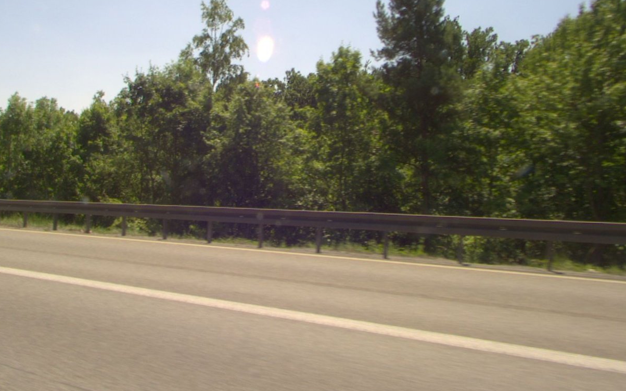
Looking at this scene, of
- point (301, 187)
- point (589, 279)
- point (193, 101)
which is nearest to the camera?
point (589, 279)

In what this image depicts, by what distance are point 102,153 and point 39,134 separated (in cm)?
324

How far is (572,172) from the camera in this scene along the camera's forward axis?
15.1 m

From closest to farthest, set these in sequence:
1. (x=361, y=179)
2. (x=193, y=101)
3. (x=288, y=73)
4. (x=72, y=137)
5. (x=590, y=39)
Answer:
(x=590, y=39) < (x=361, y=179) < (x=193, y=101) < (x=72, y=137) < (x=288, y=73)

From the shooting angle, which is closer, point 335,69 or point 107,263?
point 107,263

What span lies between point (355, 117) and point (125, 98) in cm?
970

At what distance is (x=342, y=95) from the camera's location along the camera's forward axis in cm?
1717

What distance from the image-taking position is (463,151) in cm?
1729

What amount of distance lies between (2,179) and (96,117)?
5743mm

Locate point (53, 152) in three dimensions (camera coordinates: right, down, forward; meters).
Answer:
(-13.55, -2.13, 25.16)

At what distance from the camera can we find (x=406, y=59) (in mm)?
18242

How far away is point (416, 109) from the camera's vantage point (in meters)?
18.9

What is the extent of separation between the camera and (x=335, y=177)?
1853cm

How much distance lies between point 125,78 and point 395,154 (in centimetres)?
1145

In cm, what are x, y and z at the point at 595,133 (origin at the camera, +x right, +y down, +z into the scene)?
(676, -147, 1343)

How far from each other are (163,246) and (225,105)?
41.6 ft

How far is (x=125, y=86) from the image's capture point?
2101 centimetres

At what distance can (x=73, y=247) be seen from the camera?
9727 mm

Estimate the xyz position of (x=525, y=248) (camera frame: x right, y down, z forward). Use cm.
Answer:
(705, 168, 1847)

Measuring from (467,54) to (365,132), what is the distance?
74.9 feet

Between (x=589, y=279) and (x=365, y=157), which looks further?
(x=365, y=157)

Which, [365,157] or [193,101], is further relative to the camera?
[193,101]

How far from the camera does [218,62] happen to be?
26.1m
